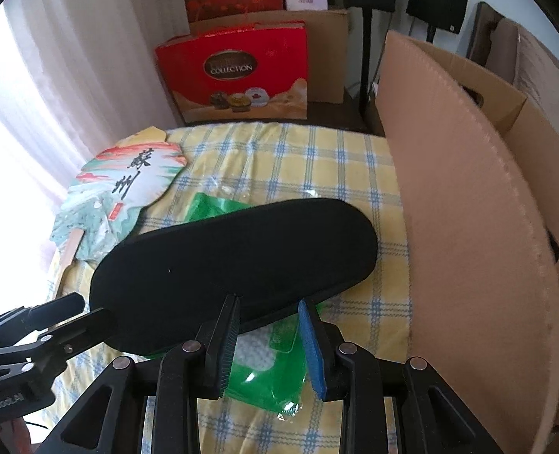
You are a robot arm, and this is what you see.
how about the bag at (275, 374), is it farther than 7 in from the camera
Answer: no
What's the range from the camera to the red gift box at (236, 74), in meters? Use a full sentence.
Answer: From where the picture was taken, the red gift box at (236, 74) is about 0.43 m away.
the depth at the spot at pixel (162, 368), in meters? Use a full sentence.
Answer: The range from the camera to the spot at pixel (162, 368) is 0.06 m.
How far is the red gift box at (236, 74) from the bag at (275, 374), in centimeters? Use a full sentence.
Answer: In the real scene, the red gift box at (236, 74) and the bag at (275, 374) are separated by 53 cm, point to point.
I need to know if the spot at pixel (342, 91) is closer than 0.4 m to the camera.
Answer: no
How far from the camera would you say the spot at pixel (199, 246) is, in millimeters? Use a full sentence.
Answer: Seen from the camera, the spot at pixel (199, 246) lies at a depth of 153 mm.
